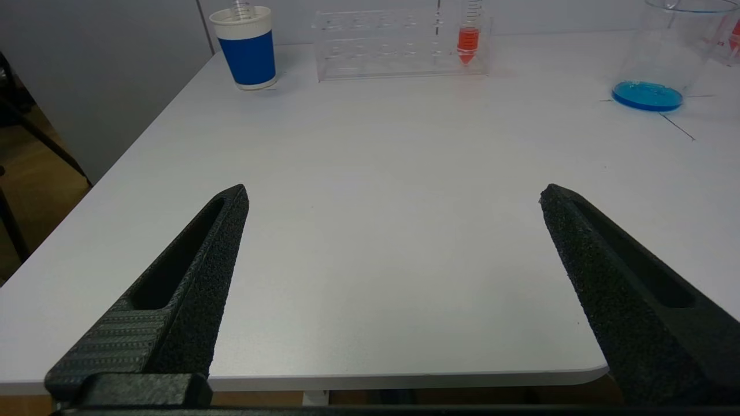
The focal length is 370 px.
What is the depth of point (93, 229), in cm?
32.7
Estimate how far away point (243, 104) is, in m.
0.497
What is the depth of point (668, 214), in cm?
29.7
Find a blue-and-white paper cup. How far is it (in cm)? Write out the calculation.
Position in the image: (245, 35)
Edge pixels: (223, 51), (272, 46)
Size in pixels = √((272 − 223)² + (51 − 46)²) = 49 px
Real size ≈ 6.6 cm
Depth = focal length × real size / size in pixels = 370 × 6.6 / 49 = 49.8 cm
